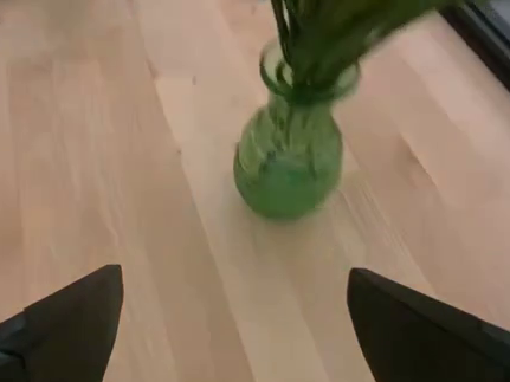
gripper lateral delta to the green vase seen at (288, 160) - 4 centimeters right
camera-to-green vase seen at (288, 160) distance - 23 centimeters
